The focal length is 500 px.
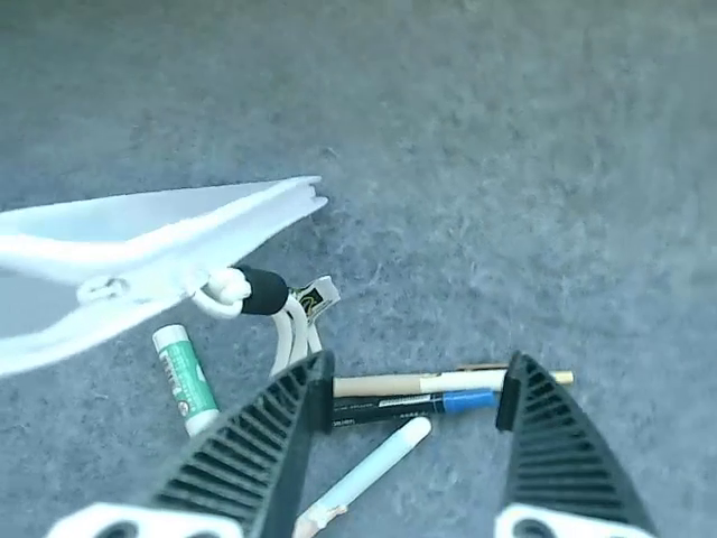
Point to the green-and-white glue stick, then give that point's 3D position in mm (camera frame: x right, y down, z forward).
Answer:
[183, 379], at (-111, 65, 299)

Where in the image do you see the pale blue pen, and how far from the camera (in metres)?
(371,470), 0.263 metres

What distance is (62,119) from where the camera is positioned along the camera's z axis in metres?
0.400

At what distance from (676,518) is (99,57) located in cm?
49.2

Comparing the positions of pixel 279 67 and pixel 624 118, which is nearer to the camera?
pixel 624 118

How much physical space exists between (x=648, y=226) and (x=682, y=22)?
133mm

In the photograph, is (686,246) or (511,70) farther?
(511,70)

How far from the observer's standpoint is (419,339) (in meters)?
0.283

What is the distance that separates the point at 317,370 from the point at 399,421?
168 mm

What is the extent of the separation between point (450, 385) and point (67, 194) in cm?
31.3

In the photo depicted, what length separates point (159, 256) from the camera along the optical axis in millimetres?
160

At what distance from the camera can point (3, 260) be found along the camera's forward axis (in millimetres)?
149

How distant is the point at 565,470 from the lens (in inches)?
3.42

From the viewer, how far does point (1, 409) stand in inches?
13.44

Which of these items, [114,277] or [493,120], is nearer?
[114,277]

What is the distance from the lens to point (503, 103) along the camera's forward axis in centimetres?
31.1

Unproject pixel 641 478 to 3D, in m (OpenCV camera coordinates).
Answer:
(0.128, 0.098, 0.239)

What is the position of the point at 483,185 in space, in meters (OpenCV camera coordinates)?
(0.067, -0.050, 0.299)

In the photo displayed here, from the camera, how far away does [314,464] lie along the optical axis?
0.914ft
